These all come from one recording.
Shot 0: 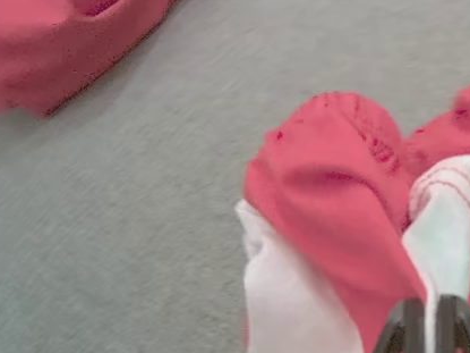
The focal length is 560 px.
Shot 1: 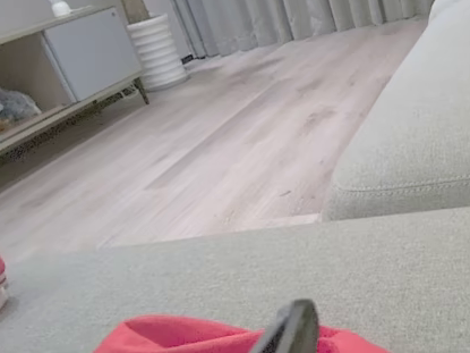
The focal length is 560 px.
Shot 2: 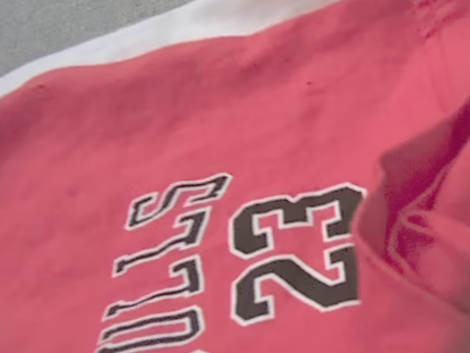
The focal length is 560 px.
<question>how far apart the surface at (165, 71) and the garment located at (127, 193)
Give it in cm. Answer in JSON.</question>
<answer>{"result_cm": 3.7}</answer>
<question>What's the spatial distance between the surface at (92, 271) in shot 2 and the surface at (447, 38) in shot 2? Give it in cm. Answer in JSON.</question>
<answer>{"result_cm": 10.8}</answer>
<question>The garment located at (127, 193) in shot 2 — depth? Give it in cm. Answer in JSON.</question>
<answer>{"result_cm": 16.8}</answer>
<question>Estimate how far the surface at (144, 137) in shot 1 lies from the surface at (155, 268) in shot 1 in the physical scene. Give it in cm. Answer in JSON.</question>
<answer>{"result_cm": 224.5}</answer>
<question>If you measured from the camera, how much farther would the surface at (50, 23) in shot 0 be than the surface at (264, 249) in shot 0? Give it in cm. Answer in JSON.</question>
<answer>{"result_cm": 17.2}</answer>
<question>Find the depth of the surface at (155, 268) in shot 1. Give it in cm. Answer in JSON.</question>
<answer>{"result_cm": 51.5}</answer>
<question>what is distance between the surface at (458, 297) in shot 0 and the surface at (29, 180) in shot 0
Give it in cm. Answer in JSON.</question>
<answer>{"result_cm": 25.8}</answer>
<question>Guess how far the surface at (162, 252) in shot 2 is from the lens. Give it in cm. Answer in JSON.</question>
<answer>{"result_cm": 14.9}</answer>
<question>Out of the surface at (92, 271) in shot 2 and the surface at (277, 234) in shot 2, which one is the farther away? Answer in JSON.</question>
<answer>{"result": "surface at (92, 271) in shot 2"}</answer>
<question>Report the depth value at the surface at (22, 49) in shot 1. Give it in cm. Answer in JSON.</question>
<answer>{"result_cm": 297.7}</answer>
